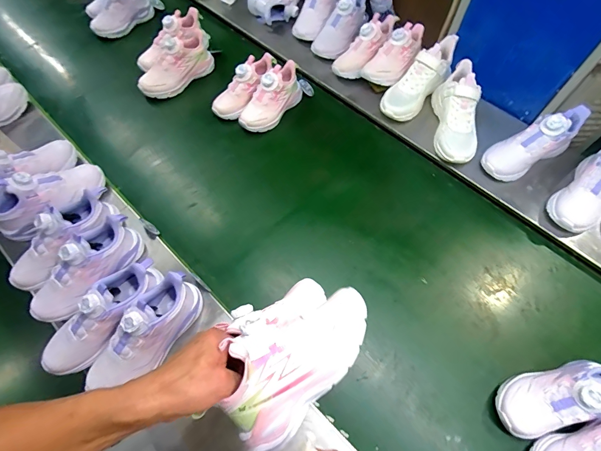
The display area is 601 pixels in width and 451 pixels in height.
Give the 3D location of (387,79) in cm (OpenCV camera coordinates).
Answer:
(20.8, -35.0, 81.1)

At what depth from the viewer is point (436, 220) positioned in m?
0.723

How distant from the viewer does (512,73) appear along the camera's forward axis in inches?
30.09

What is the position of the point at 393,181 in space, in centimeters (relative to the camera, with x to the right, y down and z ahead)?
(21.2, -10.0, 77.3)

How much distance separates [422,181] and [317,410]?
0.523 meters

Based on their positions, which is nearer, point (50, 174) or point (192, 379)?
point (192, 379)

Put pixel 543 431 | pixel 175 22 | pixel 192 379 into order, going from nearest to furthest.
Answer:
1. pixel 192 379
2. pixel 543 431
3. pixel 175 22

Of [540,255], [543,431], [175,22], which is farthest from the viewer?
[175,22]

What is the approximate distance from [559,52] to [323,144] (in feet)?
1.678

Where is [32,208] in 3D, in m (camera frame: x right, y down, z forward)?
(-0.520, -0.033, 0.656)

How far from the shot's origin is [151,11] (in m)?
0.984

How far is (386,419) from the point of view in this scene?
565mm

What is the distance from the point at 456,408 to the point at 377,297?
0.224m

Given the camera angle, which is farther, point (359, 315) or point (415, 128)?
point (415, 128)

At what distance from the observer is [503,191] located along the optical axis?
2.439 ft

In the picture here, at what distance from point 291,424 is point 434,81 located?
763 mm

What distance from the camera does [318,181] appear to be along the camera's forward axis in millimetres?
788

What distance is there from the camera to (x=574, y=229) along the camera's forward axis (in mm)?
660

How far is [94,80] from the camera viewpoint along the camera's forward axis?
40.48 inches

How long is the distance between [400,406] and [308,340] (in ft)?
1.109

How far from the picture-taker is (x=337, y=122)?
33.81 inches

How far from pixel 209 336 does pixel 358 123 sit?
25.81 inches
